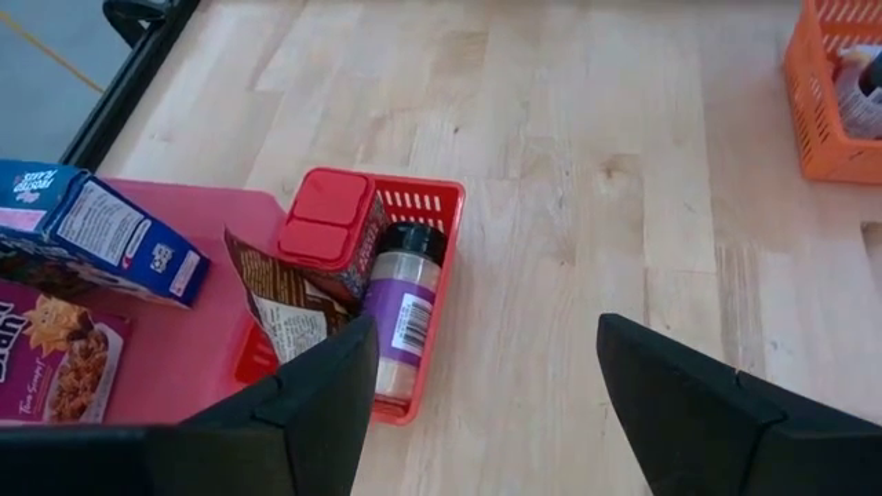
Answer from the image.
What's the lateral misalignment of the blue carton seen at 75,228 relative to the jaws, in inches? Left by 8.5 in.
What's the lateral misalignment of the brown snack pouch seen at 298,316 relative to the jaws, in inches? Left by 3.6 in.
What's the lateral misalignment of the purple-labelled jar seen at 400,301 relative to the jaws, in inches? Left by 1.5 in.
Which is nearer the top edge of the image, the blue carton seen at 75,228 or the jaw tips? The blue carton seen at 75,228.
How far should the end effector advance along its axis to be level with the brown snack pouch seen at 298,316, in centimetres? Roughly 12.5 cm.
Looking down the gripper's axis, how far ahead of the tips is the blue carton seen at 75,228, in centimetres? Roughly 13.8 cm.
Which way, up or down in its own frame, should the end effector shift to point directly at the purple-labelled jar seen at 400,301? Down.
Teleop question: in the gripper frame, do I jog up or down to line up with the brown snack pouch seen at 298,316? Down.
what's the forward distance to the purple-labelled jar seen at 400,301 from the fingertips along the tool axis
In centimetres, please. Roughly 14.8 cm.
